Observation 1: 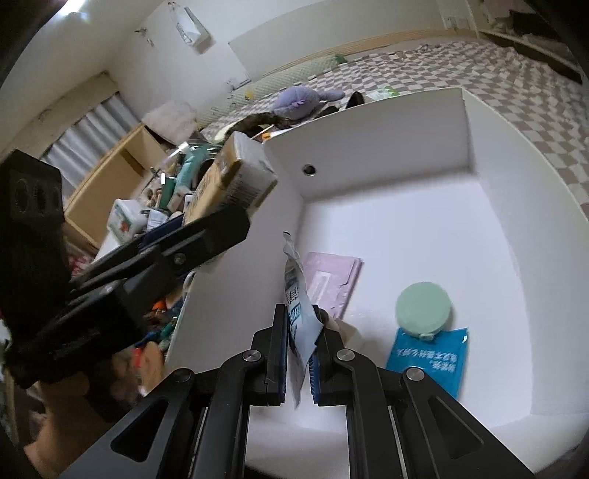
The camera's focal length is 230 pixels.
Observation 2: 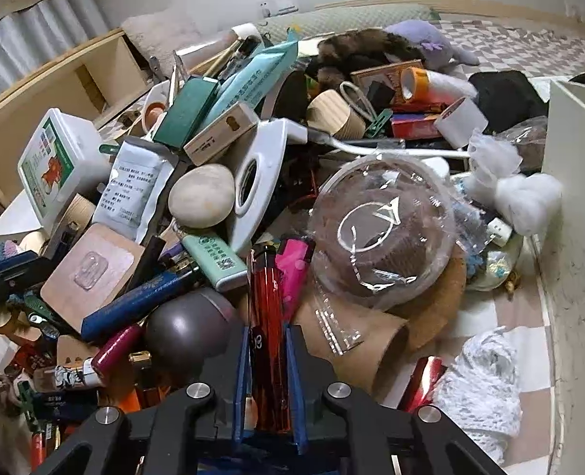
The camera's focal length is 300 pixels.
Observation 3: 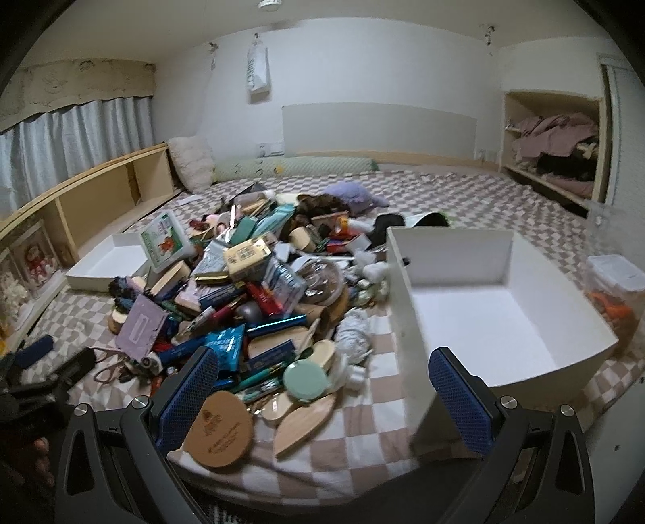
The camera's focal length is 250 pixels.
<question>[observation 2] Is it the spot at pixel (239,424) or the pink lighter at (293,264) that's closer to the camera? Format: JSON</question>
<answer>{"result": "spot at pixel (239,424)"}</answer>
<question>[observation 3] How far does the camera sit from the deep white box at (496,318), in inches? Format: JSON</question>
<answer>{"result_in": 13.5}</answer>
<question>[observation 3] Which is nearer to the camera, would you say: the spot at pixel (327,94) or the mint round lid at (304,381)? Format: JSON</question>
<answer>{"result": "mint round lid at (304,381)"}</answer>
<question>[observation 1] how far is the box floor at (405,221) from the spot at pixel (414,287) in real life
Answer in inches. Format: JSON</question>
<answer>{"result_in": 3.5}</answer>
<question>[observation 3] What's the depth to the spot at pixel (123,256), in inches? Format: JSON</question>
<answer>{"result_in": 23.8}</answer>
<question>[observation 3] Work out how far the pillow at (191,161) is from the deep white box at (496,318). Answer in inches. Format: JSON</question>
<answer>{"result_in": 53.7}</answer>
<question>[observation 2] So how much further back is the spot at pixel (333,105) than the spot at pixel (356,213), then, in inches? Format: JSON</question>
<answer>{"result_in": 4.7}</answer>
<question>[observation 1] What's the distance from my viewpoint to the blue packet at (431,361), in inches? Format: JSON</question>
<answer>{"result_in": 5.4}</answer>
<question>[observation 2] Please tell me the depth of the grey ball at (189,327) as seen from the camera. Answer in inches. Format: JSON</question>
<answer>{"result_in": 5.1}</answer>
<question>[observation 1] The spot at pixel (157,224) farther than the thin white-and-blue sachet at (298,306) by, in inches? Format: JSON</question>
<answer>{"result_in": 11.8}</answer>
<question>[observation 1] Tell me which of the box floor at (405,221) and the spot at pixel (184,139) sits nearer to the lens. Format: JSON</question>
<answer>{"result": "box floor at (405,221)"}</answer>
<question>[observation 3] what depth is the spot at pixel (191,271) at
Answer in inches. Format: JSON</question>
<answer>{"result_in": 16.1}</answer>
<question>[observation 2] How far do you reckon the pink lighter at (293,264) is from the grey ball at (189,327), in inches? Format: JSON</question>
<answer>{"result_in": 2.3}</answer>
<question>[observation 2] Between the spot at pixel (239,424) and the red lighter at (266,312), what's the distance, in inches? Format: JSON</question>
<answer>{"result_in": 2.0}</answer>
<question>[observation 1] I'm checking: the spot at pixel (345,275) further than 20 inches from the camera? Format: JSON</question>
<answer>{"result": false}</answer>
